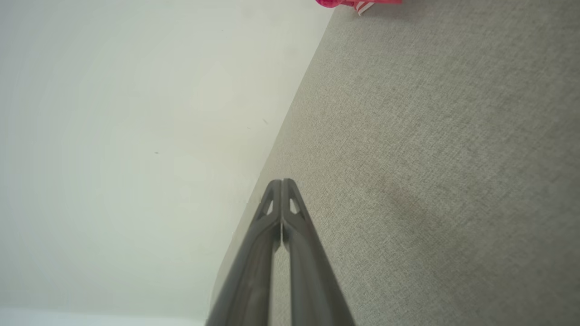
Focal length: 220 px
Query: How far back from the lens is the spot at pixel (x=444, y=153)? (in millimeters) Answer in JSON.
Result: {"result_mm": 139}
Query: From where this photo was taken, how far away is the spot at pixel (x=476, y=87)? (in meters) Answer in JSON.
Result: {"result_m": 0.132}
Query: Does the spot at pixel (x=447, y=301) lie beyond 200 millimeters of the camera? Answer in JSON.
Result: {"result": false}
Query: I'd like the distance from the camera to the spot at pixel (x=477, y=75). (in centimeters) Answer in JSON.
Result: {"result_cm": 13.2}
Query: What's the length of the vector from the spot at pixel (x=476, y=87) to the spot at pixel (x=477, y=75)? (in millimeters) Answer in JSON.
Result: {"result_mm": 8}
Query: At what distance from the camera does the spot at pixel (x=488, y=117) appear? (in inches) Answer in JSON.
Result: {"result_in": 4.8}
